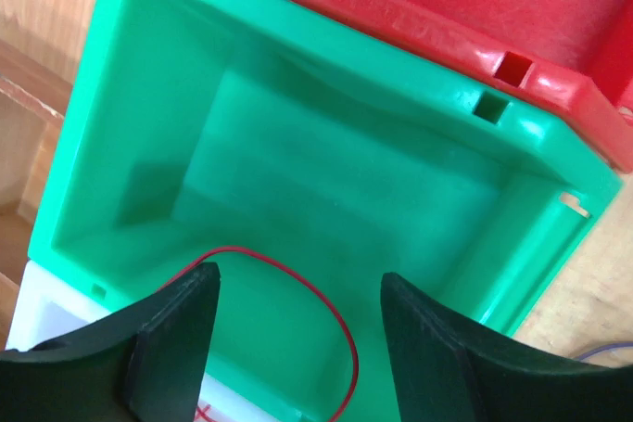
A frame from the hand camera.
Does the glossy red bin at 587,56 come after or before the image centre in a right-to-left scan?
before
Would the glossy red bin at 587,56 get closer to the centre if the camera's view shifted right?
yes
